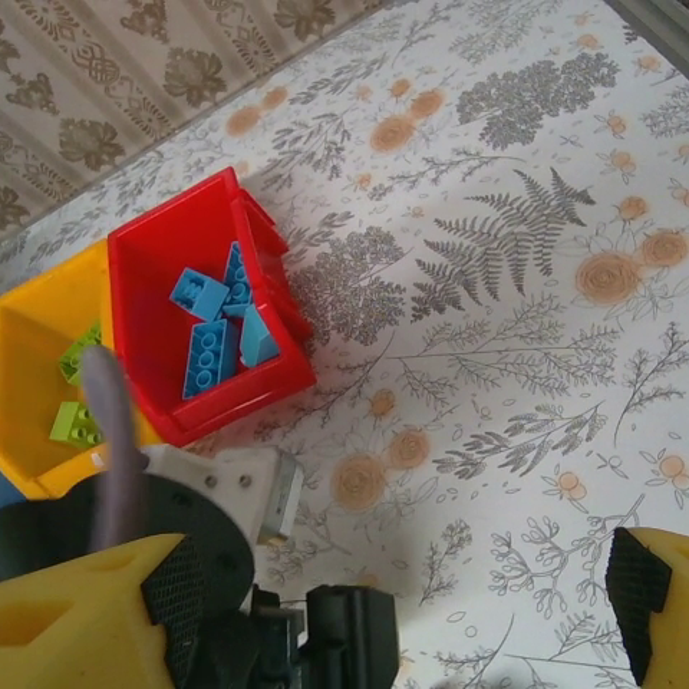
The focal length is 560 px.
Prompt: What's the distance from the claw tips to the red container at pixel (x=253, y=399)?
A: 6.5 inches
B: 12.5 inches
Response: B

